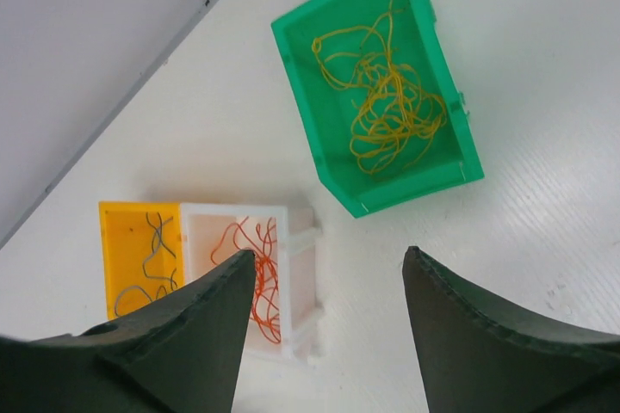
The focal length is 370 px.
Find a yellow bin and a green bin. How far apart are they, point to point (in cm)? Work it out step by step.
Yellow bin: at (131, 249), depth ≈ 44.2 cm
Green bin: at (306, 103), depth ≈ 30.7 cm
Offset in the image plane ≈ 25.8 cm
Depth offset = 44.2 - 30.7 = 13.5 cm
Distance = √(offset in the image plane² + depth offset²) = √(25.8² + 13.5²) = 29.1 cm
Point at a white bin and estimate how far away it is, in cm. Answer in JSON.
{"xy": [298, 259], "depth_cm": 35.6}
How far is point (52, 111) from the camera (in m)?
0.468
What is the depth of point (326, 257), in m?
0.402
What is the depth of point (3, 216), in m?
0.596
